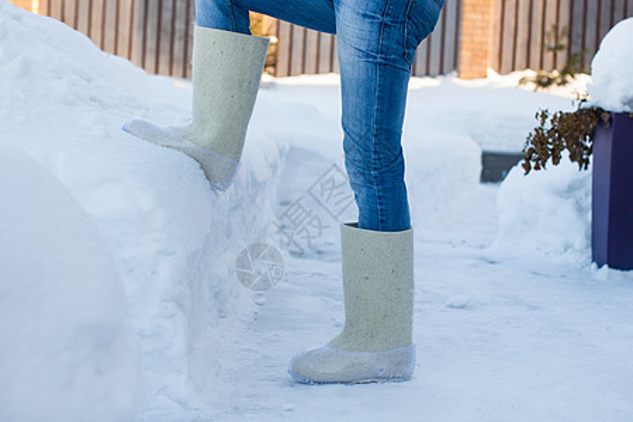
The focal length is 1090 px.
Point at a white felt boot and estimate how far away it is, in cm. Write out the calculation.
Position in the image: (215, 103)
Edges: (196, 159), (239, 34)
Apparent span = √((239 - 196)² + (159 - 34)²) = 132 px
Actual span ≈ 29.0 cm
Depth = focal length × actual span / apparent span = 1090 × 29.0 / 132 = 239.5 cm
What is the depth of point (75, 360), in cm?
180.5
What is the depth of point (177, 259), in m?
2.196
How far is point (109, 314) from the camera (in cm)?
183.6
